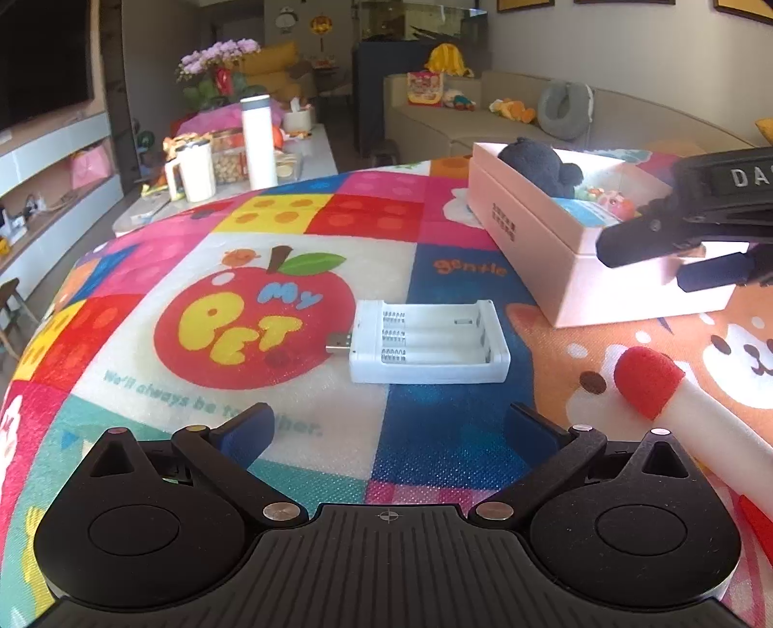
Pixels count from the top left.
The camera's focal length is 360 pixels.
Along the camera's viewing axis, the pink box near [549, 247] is 19.8 cm out.
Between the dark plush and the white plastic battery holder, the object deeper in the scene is the dark plush.
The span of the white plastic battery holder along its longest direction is 7.3 cm.
